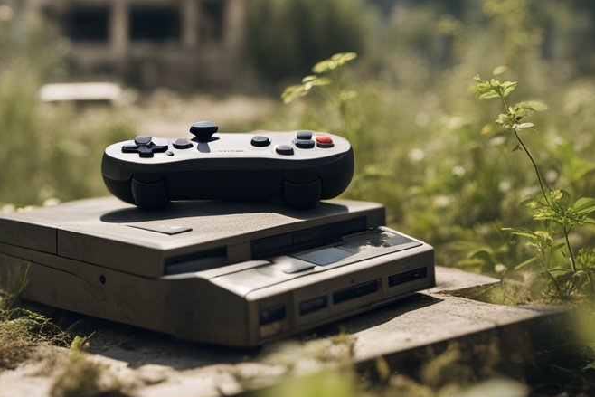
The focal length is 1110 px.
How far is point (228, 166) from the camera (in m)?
0.66
